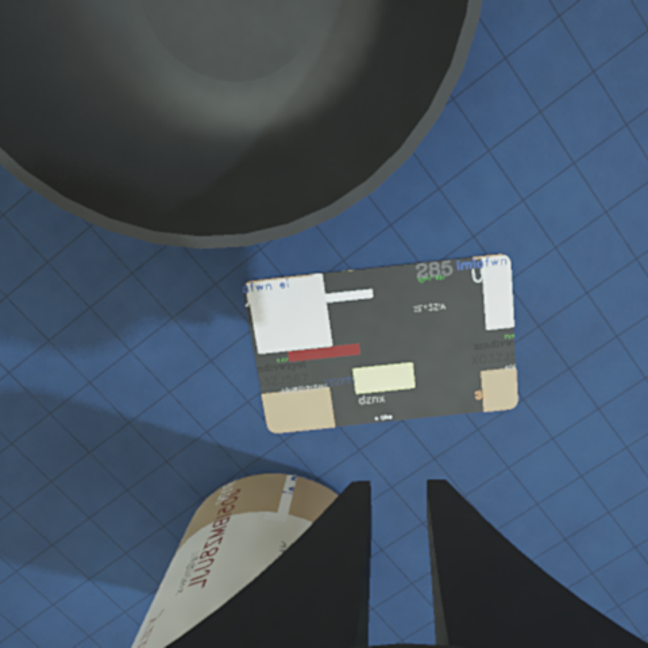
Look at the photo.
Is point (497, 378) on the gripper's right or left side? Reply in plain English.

The answer is right.

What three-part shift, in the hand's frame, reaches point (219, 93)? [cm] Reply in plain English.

Point (219, 93) is 5.1 cm left, 8.5 cm up and 7.7 cm forward.

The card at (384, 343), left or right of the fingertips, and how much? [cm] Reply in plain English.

Roughly 0.4 cm left.

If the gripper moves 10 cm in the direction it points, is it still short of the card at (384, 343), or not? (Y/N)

N

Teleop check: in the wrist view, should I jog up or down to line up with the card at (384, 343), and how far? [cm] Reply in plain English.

Shift 0.7 cm up to line up.

